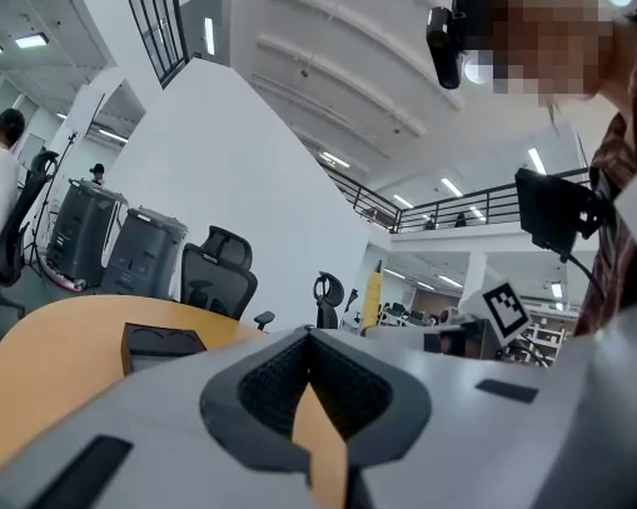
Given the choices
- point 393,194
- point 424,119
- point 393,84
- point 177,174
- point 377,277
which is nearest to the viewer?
point 377,277

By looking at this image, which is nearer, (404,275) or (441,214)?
(441,214)

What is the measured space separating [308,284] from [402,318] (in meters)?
5.450

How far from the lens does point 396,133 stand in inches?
190.86

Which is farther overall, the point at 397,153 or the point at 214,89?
the point at 397,153

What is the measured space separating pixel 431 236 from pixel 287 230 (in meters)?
3.327

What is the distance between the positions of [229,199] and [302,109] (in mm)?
5191

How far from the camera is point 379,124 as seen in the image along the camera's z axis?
5.028m

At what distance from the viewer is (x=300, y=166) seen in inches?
103.16

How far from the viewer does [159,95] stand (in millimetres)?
1746

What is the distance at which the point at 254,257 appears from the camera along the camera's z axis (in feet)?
7.967

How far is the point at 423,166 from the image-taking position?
496.0cm

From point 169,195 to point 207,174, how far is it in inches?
22.89

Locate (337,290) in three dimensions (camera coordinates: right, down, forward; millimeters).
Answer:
(102, 198, 1025)

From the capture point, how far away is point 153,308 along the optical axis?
2.055 feet

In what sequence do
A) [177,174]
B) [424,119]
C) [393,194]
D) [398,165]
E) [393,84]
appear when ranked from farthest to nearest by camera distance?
1. [393,194]
2. [398,165]
3. [424,119]
4. [393,84]
5. [177,174]

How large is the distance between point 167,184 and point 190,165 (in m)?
0.412

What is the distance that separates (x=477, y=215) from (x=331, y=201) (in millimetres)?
3836

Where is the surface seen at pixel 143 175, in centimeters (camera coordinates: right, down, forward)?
(-236.7, -101.0, 181.9)

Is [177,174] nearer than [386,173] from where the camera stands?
Yes

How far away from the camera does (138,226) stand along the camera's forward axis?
1.320 meters

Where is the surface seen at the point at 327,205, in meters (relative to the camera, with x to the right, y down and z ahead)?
(0.137, -0.741, 2.801)

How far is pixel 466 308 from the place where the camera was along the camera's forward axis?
206 millimetres
